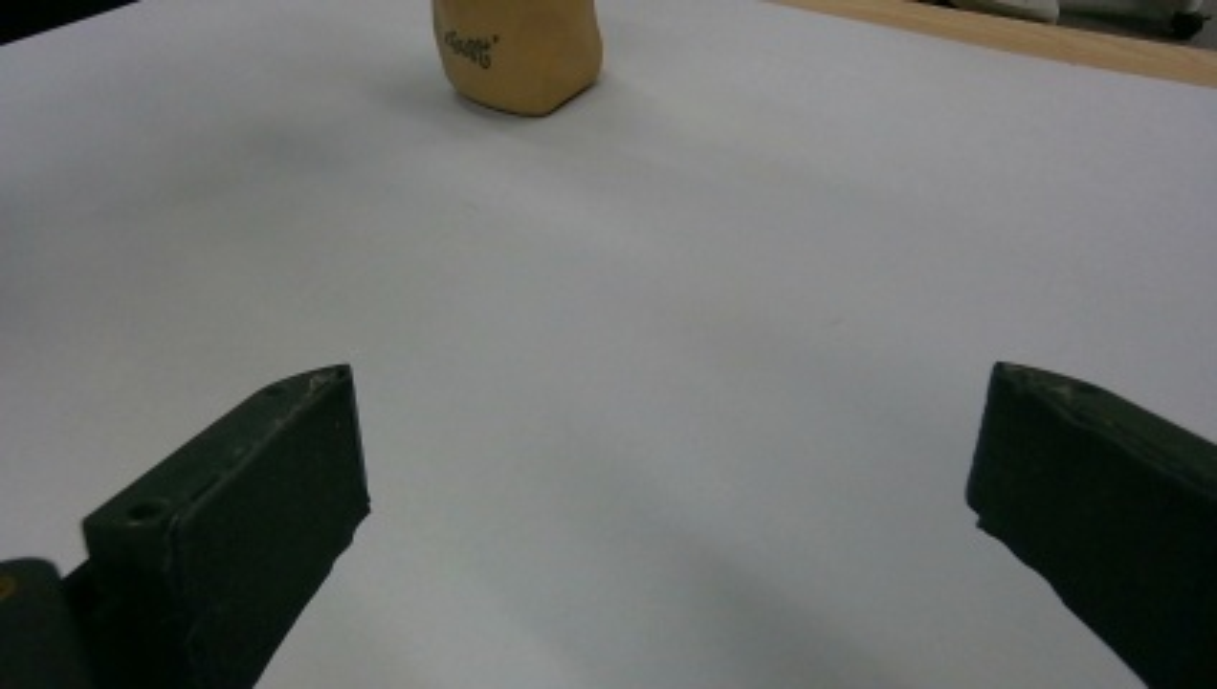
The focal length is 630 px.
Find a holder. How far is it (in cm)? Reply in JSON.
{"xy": [520, 53], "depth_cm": 28.4}
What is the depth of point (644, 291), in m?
0.22
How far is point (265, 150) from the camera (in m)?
0.31
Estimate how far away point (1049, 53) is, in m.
0.34
